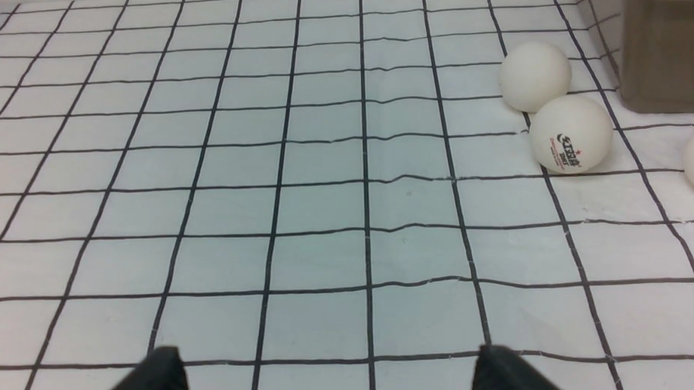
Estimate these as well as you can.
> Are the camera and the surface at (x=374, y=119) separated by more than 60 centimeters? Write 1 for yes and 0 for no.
0
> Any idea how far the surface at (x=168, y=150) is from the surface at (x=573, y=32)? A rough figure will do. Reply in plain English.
roughly 27 centimeters
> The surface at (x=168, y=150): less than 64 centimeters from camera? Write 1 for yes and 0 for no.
1
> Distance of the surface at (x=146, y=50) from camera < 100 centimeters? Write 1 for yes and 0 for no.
1
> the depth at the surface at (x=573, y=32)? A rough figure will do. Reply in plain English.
Roughly 45 centimeters.
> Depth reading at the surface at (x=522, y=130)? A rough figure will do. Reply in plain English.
That's 38 centimeters.
